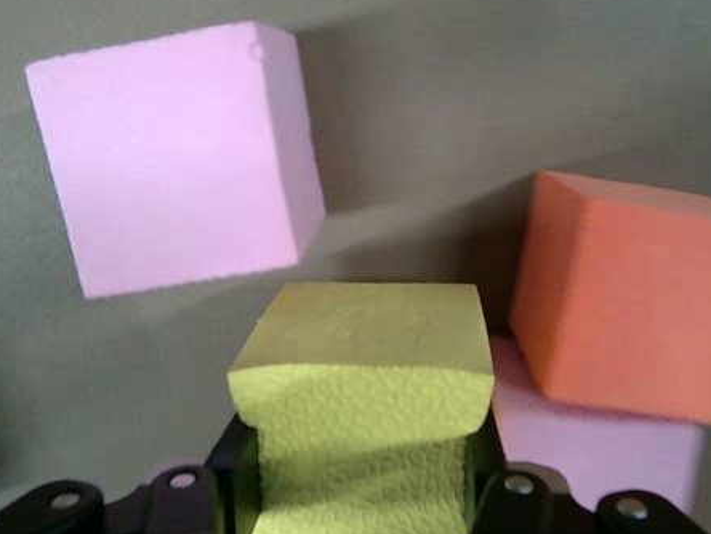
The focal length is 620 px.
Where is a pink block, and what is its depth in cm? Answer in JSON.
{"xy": [178, 135], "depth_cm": 15.8}
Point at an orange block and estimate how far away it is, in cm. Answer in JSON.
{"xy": [654, 295], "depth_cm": 17.2}
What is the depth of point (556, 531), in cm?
10.8
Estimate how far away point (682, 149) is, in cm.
22.3
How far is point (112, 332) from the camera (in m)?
0.233
